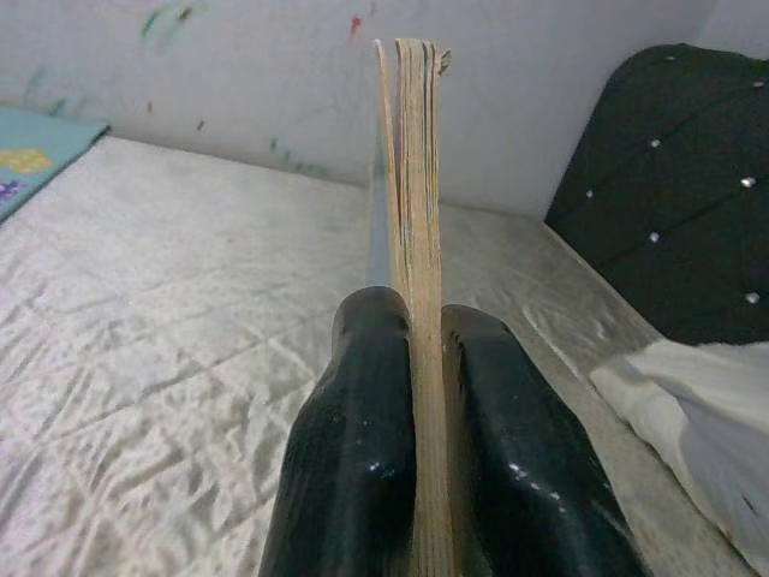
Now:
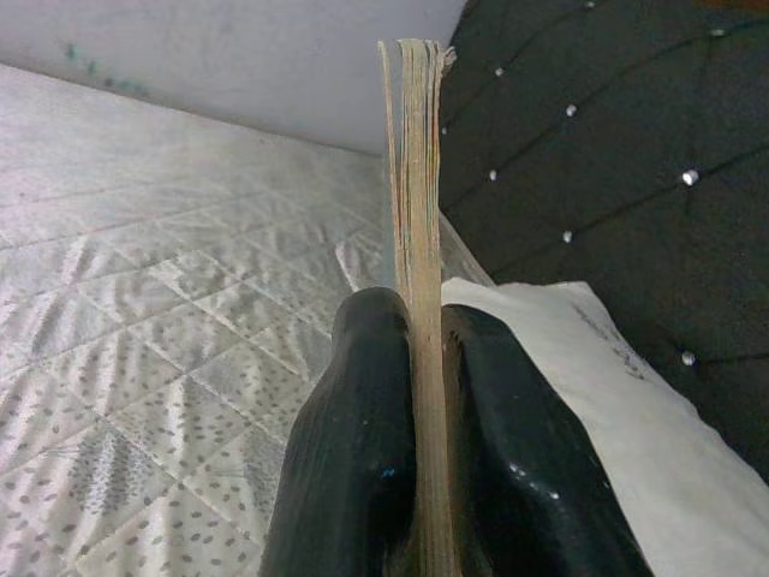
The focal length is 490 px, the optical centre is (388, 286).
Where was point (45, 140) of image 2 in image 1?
[281, 224]
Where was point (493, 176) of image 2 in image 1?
[652, 239]
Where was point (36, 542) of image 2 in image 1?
hidden
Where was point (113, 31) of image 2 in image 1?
[308, 126]
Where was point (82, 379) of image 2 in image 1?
hidden
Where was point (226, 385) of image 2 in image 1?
hidden
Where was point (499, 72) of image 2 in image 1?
[652, 145]
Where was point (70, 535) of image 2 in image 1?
hidden
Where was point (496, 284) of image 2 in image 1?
[665, 339]
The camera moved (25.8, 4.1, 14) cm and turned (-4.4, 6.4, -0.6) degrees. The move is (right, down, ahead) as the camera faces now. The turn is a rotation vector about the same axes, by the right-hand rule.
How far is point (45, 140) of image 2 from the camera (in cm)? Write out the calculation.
In image 1: (281, 224)
Lens distortion: small
With the camera's turn undone = (281, 224) rotated by (4.4, -6.4, 0.6) degrees = (221, 181)
Disparity in x = 221 - 45 = 176 px
Pixels from centre = 221 - 388 = -167 px
Depth = (focal length * move right - pixels from centre * move ahead) / disparity = (490 * 25.8 - (-167) * 14) / 176 = (12642 - (-2338)) / 176 = 14980 / 176 = 85.1 cm
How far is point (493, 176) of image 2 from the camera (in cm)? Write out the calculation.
In image 1: (652, 239)
Lens distortion: small
With the camera's turn undone = (652, 239) rotated by (4.4, -6.4, 0.6) degrees = (588, 206)
Disparity in x = 588 - 493 = 95 px
Pixels from centre = 588 - 388 = 200 px
Depth = (focal length * move right - pixels from centre * move ahead) / disparity = (490 * 25.8 - 200 * 14) / 95 = (12642 - 2800) / 95 = 9842 / 95 = 103.6 cm
